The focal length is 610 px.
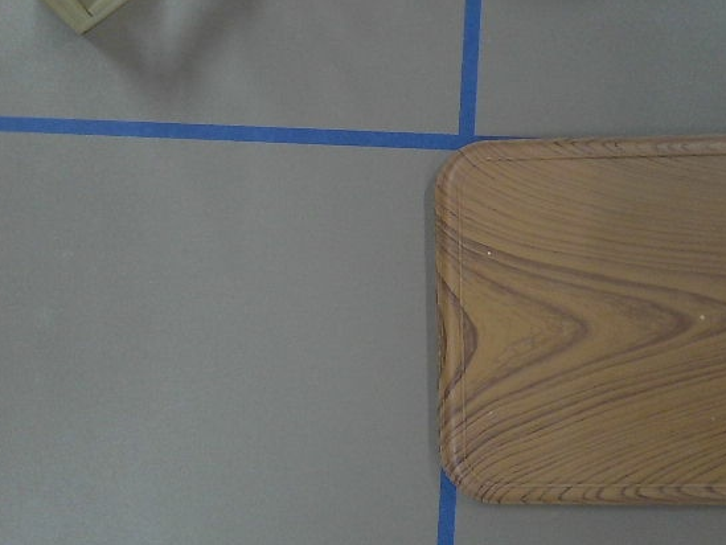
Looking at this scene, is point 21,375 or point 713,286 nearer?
point 713,286

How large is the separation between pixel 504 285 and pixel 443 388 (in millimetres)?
71

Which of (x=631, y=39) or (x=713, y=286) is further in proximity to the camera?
(x=631, y=39)

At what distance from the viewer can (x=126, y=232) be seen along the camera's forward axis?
0.392 m

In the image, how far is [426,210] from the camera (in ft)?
1.261

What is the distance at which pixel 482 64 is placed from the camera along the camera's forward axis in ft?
1.271

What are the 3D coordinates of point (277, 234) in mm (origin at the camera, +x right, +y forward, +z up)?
(-55, 388, 24)

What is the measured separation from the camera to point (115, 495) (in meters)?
0.385

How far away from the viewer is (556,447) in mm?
361

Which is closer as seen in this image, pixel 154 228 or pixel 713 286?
pixel 713 286

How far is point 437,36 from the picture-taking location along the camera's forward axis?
389 mm

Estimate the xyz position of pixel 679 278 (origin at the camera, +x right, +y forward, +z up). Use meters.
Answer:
(0.184, 0.362, -0.003)

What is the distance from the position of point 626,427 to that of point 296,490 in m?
0.199

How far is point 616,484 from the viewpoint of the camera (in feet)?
1.174

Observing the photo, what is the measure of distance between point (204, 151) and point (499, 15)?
20.7 cm

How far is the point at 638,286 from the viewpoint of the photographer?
1.189ft

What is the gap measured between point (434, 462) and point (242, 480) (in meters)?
0.119

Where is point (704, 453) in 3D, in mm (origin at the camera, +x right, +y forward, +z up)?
(196, 356, -104)

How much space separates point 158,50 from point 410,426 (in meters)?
0.290

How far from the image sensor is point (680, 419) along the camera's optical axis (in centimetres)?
35.8

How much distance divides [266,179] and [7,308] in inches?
7.41
